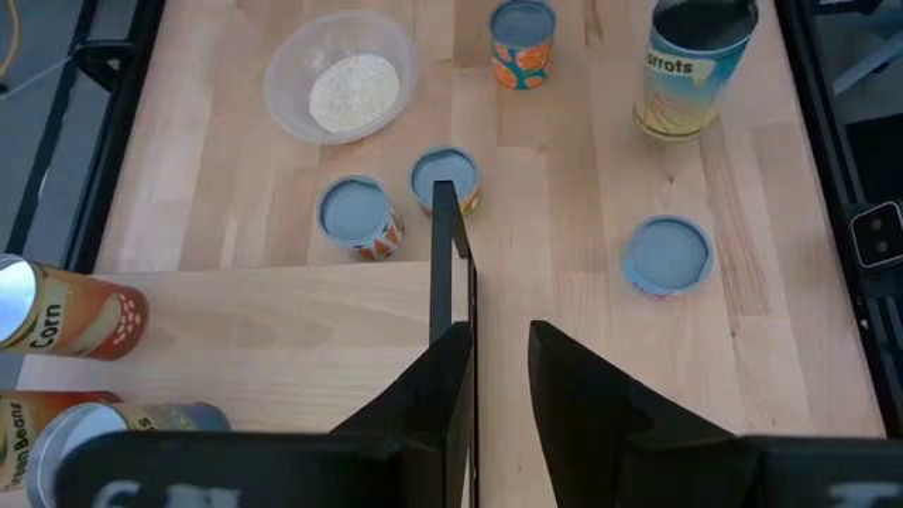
Is the target, the orange can @ 74,315, left or right of where the fingers are? Answer in a sentence.
=> To line up with the orange can @ 74,315, the gripper must shift left.
Which way to the blue-and-yellow can @ 700,34 from the tool tip, left or right? Answer in a sentence.
=> For alignment with the blue-and-yellow can @ 700,34, the direction of travel is right.
how far is the blue-and-yellow can @ 700,34 off the gripper line vertically in the hand cam
Report lengths in meters. Round it. Answer in a sentence.
=> The tool-frame vertical offset from the gripper line to the blue-and-yellow can @ 700,34 comes out to 0.09 meters up.
Along the approach vector, what's the offset from the TCP to the blue-and-yellow can @ 700,34? Report lengths in meters. Round it. Answer in a sentence.
=> Moving straight along its axis, the tool tip reaches the level of the blue-and-yellow can @ 700,34 after 0.25 meters.
Depth of the silver-topped can @ 359,219 from the viewer? Report lengths in meters. Round it. Answer in a sentence.
=> Relative to the camera, the silver-topped can @ 359,219 sits at a depth of 0.39 meters.
If I wanted my jaws lined up with the silver-topped can @ 359,219, how far would I slide sideways? Report lengths in meters. Round it. Answer in a sentence.
=> The horizontal offset in the image from the tool tip to the silver-topped can @ 359,219 is 0.09 meters left.
